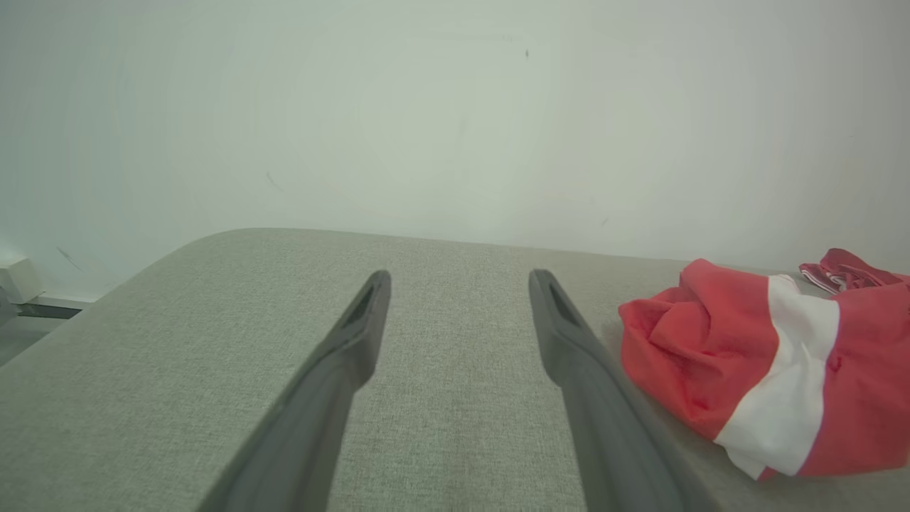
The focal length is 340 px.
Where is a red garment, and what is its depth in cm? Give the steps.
Pixel: (769, 363)
Opposite edges: (764, 276), (764, 475)
Span in pixels = 475 - 276 = 199 px
True span ≈ 12.4 cm
Depth = focal length · true span / span in pixels = 340 · 12.4 / 199 = 21.2 cm
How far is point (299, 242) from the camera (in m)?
0.423
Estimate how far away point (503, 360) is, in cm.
25.8
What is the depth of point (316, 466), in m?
0.063
